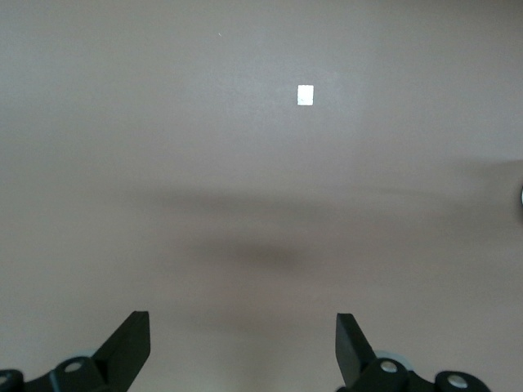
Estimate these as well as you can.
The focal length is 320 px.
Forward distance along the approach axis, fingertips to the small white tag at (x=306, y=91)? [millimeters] 355 mm
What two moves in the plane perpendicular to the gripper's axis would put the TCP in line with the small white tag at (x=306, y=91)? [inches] Right 3.0 in, up 8.0 in
